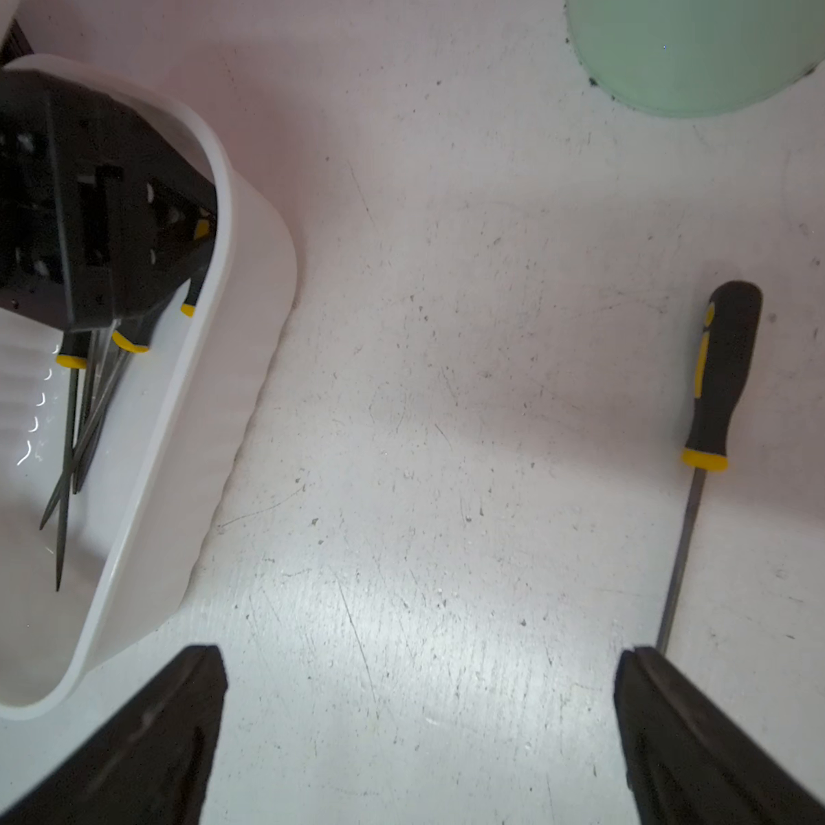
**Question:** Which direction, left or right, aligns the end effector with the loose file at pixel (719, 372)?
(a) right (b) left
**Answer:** a

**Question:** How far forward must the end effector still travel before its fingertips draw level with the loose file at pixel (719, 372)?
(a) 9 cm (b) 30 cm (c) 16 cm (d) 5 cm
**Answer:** a

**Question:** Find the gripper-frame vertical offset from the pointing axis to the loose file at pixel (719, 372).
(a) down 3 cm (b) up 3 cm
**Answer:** b

